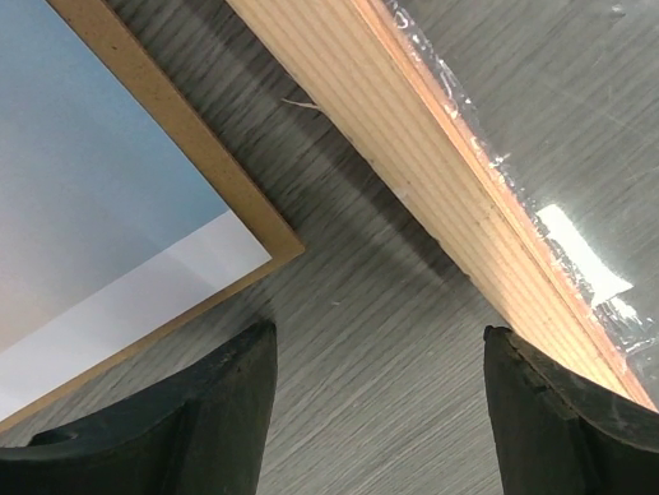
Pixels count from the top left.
Input: Which one is closer to the lens, the point at column 416, row 315 or the point at column 265, row 63, in this image?
Output: The point at column 265, row 63
Input: Give an estimate of the distance between the point at column 135, row 96 and the point at column 653, row 209. I need it in cm.
Output: About 13.3 cm
Input: Say whether the point at column 520, row 311 sits closer to the lens than the point at column 135, row 96 does.
Output: No
Input: what depth is the point at column 89, row 161 at
I need it in cm.
Output: About 11.4 cm
Input: Give me the range from the camera to the point at column 653, row 209. I need it in cm.
Output: About 14.5 cm
